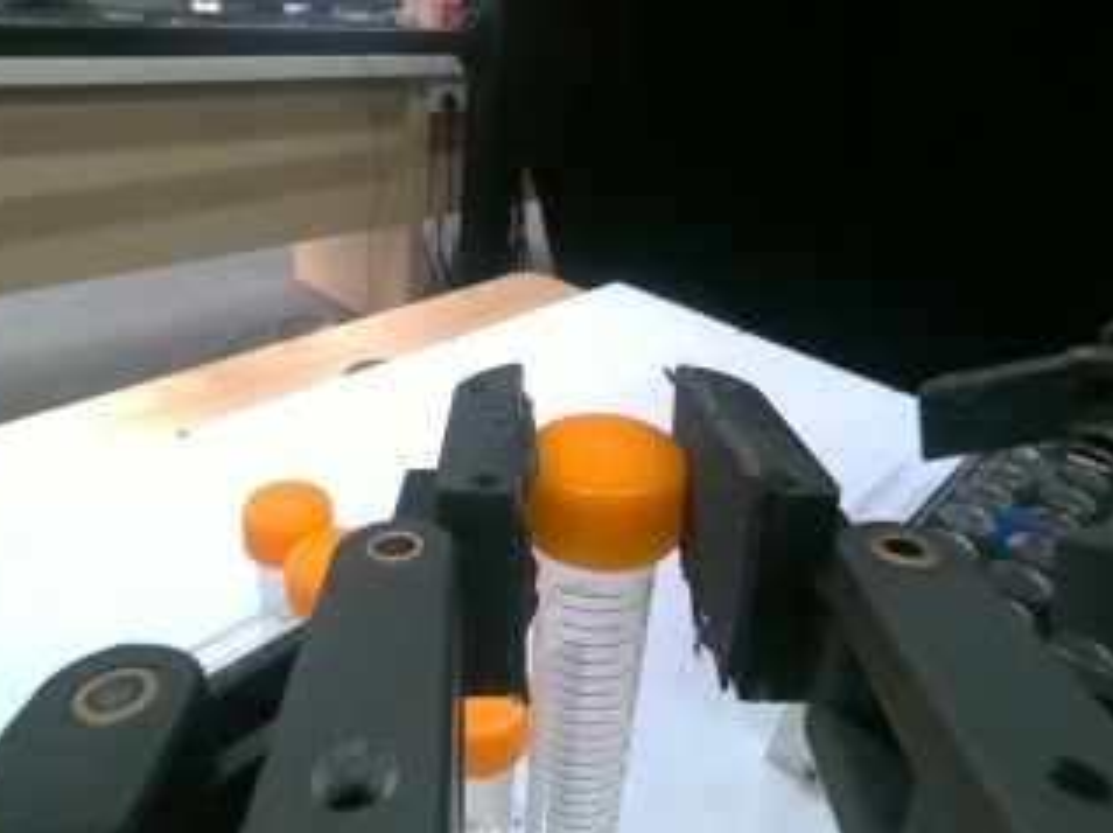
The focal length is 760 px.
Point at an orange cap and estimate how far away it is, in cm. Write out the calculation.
Location: (288, 509)
Edges: (247, 546), (316, 487)
Size in the image = sqrt((316 - 247)**2 + (546 - 487)**2) = 91 px
Actual size ~ 2.1 cm
Distance = focal length * actual size / size in the image = 760 * 2.1 / 91 = 17.5 cm
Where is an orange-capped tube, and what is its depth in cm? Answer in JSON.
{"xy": [607, 495], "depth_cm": 9.4}
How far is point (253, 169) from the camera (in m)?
1.586
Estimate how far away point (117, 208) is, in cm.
143.5
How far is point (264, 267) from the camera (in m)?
2.536
